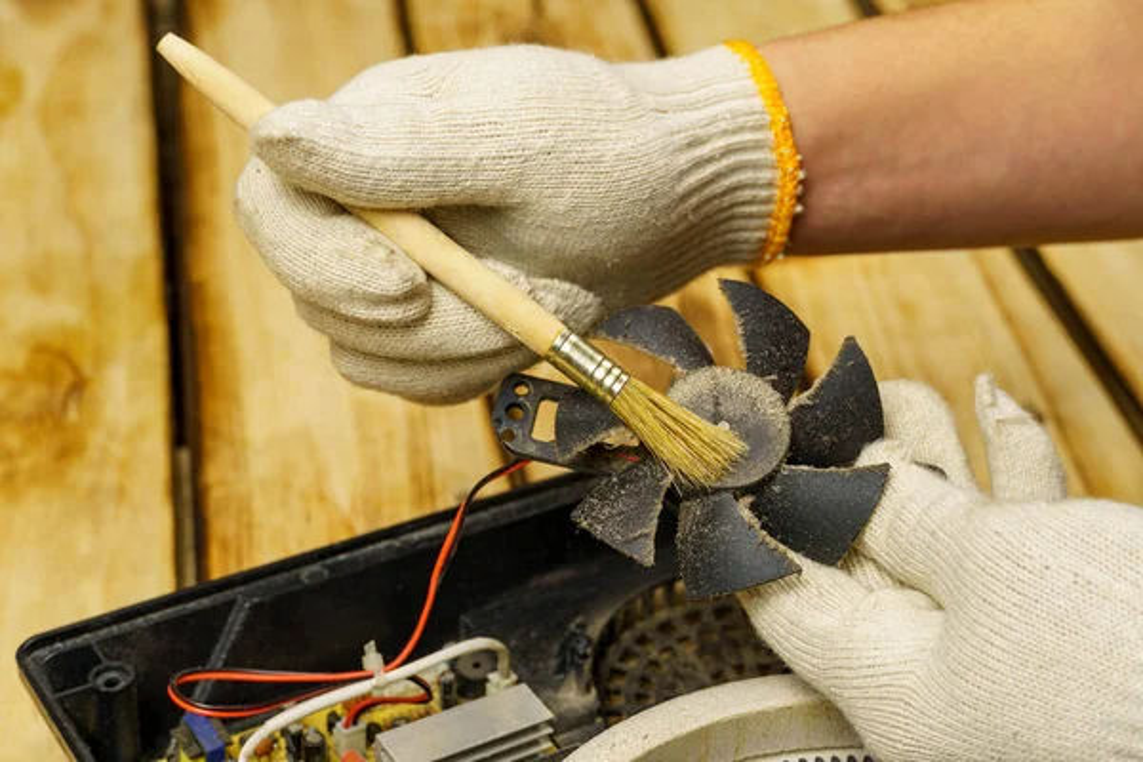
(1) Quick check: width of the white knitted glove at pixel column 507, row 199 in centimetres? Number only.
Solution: 9.2
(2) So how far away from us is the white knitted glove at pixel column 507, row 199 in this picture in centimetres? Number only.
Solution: 65.0
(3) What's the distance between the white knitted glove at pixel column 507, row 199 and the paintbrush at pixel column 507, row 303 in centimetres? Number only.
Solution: 3.7
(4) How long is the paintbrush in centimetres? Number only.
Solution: 19.9
